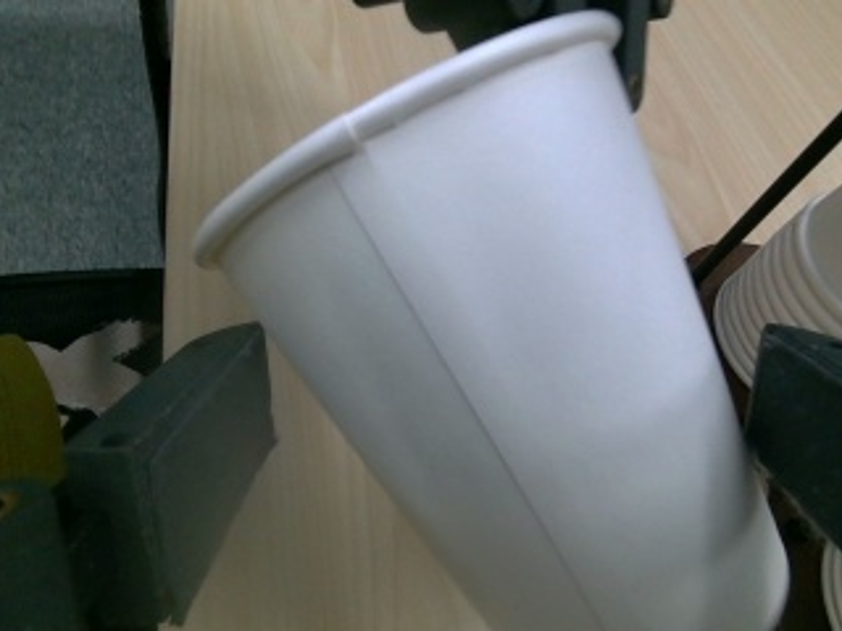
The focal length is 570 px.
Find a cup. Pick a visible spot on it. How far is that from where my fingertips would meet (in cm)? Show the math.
Where the fingertips would meet: at (502, 348), depth: about 11.2 cm
Cup: at (443, 248), depth: about 6.8 cm
Ahead = object depth - fingertip depth = 6.8 - 11.2 = -4.4 cm
Right of the fingertips: about -1.0 cm
Down from the fingertips: about -1.4 cm
Total distance = sqrt(ahead^2 + right^2 + down^2) = sqrt((-4.4)^2 + (-1.0)^2 + (-1.4)^2) = 4.7 cm
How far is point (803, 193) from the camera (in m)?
0.31
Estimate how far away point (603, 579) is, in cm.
8.5
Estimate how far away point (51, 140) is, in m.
1.05
